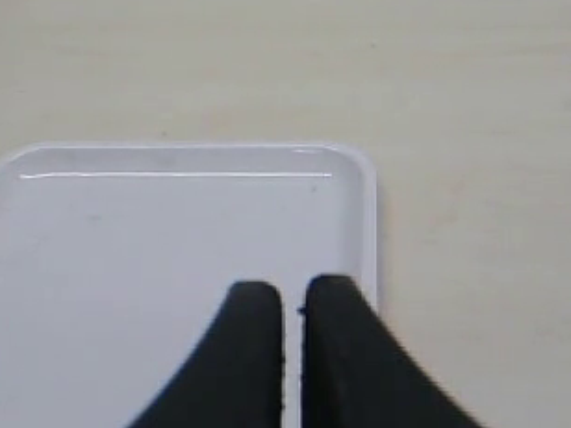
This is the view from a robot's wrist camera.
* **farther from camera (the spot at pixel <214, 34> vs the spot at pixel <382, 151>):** The spot at pixel <214, 34>
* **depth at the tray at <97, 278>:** 400 millimetres
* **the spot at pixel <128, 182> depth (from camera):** 450 millimetres
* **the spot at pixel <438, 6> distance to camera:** 567 millimetres
